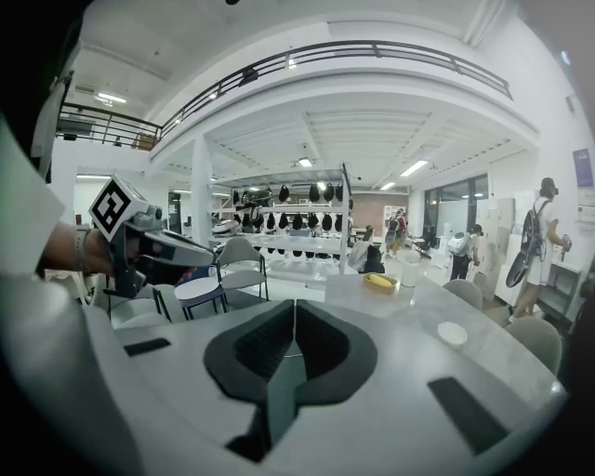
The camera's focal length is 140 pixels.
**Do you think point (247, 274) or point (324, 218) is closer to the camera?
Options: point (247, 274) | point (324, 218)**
point (247, 274)

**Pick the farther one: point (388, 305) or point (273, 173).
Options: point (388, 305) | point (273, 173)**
point (273, 173)

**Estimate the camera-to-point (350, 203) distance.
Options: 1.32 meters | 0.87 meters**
1.32 meters

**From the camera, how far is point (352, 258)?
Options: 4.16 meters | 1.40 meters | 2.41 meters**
1.40 meters

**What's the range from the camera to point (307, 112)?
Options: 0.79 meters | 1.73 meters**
1.73 meters

